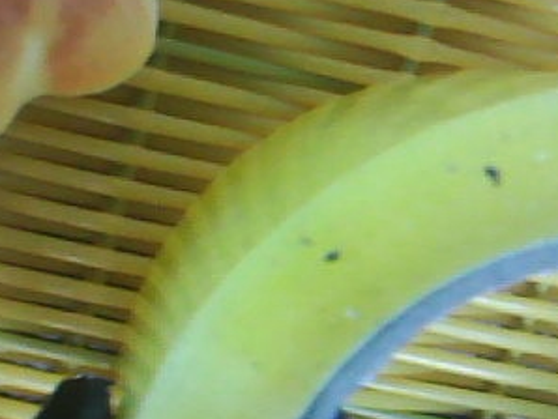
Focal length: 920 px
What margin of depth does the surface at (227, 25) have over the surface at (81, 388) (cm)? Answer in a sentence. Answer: The depth of the surface at (227, 25) exceeds that of the surface at (81, 388) by 3 cm.
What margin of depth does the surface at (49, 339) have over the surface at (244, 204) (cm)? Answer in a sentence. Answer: The depth of the surface at (49, 339) exceeds that of the surface at (244, 204) by 4 cm.
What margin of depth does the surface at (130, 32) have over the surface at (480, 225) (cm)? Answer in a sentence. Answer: The depth of the surface at (130, 32) exceeds that of the surface at (480, 225) by 4 cm.
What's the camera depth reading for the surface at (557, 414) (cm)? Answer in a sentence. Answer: The estimated depth of the surface at (557, 414) from the camera is 16 cm.
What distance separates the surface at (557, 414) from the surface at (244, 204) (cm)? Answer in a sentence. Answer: The surface at (557, 414) and the surface at (244, 204) sit about 8 cm from each other.
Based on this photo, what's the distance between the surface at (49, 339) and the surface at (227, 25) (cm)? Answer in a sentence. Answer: Measured point to point, the surface at (49, 339) and the surface at (227, 25) are 6 cm apart.
